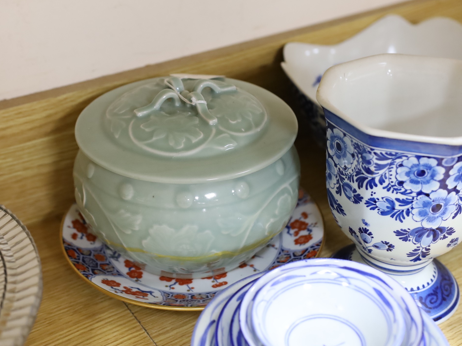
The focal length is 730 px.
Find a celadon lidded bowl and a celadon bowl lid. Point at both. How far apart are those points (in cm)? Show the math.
Celadon lidded bowl: pixel (187, 172), depth ≈ 61.0 cm
Celadon bowl lid: pixel (185, 130), depth ≈ 63.8 cm
Gap in the image plane ≈ 3.7 cm
Depth gap = 63.8 − 61.0 = 2.8 cm
Total distance = √(gap in the image plane² + depth gap²) = √(3.7² + 2.8²) = 4.6 cm
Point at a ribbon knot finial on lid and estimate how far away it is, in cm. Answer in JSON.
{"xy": [187, 96], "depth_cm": 66.8}
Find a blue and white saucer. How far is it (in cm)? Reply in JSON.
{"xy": [183, 289], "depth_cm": 68.4}
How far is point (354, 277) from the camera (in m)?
0.552
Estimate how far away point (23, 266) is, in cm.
54.4
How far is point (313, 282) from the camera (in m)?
0.558
